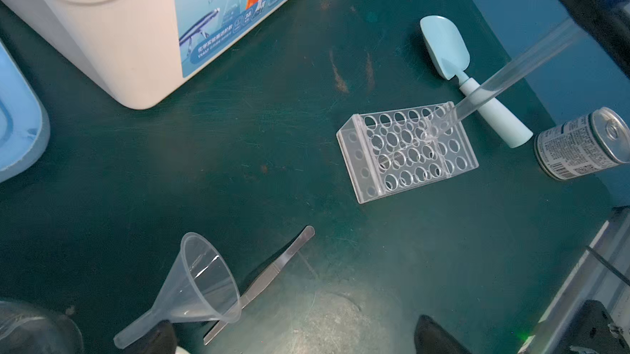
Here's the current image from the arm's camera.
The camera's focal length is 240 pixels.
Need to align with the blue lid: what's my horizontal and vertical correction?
left: 188 mm / up: 36 mm

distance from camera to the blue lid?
161 mm

